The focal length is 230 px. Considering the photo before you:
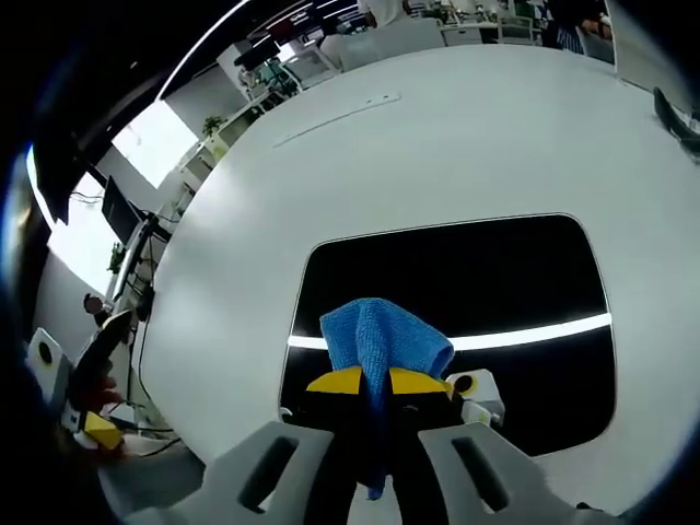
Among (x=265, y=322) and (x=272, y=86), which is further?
(x=272, y=86)

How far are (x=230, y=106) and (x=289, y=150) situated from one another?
18.824 feet

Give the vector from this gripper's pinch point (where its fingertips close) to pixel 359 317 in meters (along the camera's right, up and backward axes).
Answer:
(-0.013, 0.028, 0.004)

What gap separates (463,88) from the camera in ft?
0.92

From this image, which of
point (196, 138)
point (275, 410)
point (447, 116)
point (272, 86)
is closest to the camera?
point (275, 410)

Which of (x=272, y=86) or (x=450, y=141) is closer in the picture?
(x=450, y=141)

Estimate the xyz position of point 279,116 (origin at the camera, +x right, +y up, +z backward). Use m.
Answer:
(-0.270, 0.493, -0.602)

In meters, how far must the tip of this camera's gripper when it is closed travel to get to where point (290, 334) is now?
0.09

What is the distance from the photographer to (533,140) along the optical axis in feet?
0.57

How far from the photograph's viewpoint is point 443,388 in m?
0.09

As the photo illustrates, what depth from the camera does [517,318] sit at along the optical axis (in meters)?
0.11

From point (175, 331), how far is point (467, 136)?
0.48 m

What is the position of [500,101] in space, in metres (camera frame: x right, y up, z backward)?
(0.207, 0.248, -0.229)

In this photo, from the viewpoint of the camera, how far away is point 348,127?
326mm

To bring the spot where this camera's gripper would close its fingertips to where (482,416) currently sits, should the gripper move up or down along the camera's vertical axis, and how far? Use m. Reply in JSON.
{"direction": "down", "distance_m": 0.025}

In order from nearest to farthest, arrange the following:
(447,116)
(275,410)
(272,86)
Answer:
(275,410), (447,116), (272,86)

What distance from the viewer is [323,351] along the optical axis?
156 mm

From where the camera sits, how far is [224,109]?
3.73 m

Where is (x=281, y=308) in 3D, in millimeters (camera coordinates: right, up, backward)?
(-72, -37, -195)

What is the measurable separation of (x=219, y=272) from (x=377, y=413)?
278 mm

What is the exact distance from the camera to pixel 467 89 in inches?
10.83

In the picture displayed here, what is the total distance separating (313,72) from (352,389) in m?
2.38

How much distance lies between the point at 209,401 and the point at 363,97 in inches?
22.17

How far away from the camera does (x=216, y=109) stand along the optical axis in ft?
11.81

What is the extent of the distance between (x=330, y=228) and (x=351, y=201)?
0.04 meters

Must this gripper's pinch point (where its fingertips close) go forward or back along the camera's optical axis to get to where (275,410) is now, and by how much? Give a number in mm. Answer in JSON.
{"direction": "forward", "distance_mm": 21}
